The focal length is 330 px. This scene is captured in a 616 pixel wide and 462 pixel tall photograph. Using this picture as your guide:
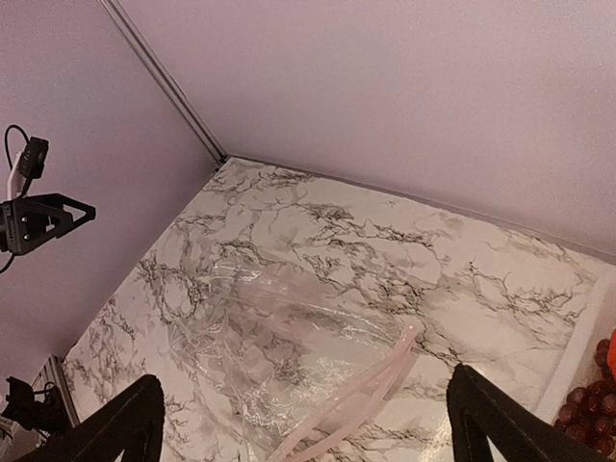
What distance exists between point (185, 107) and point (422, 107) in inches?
24.67

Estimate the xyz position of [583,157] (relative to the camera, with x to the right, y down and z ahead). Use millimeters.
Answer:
(306, -77, 261)

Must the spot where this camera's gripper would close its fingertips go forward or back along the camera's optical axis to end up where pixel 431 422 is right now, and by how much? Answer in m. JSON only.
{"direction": "forward", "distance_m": 0.209}

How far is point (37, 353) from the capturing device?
0.64 metres

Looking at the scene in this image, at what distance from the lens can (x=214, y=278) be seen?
586 mm

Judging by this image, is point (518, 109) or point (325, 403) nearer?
point (518, 109)

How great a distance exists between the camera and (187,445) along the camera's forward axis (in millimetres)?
395

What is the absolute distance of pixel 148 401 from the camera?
8.3 centimetres

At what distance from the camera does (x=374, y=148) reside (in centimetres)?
49.9

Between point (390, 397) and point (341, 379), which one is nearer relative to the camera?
point (390, 397)

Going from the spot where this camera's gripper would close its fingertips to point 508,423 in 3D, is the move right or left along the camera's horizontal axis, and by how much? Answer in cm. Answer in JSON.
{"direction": "right", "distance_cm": 4.9}

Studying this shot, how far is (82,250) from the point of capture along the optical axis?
68.9cm

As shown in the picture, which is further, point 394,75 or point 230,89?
point 230,89

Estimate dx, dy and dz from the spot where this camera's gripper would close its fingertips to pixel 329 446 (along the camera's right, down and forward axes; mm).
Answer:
(34, 202, 237)

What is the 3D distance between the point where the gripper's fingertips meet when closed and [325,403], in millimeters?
320

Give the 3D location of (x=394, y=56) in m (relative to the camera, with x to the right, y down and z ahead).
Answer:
(0.110, -0.201, 0.342)

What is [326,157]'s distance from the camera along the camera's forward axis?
0.60 meters

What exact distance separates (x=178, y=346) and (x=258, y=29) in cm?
53.0

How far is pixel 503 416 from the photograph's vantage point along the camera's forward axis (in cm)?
6.2

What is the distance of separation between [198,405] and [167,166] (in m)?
0.61

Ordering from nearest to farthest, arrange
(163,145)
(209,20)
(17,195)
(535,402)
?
(535,402)
(17,195)
(209,20)
(163,145)

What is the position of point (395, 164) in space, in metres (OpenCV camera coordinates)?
(0.148, -0.100, 0.496)

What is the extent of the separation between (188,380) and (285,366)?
0.566 ft

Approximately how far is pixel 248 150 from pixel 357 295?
48.7cm

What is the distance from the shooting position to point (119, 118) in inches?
27.21

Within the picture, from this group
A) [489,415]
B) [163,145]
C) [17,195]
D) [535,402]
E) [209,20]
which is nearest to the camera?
[489,415]

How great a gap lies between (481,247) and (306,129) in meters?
0.35
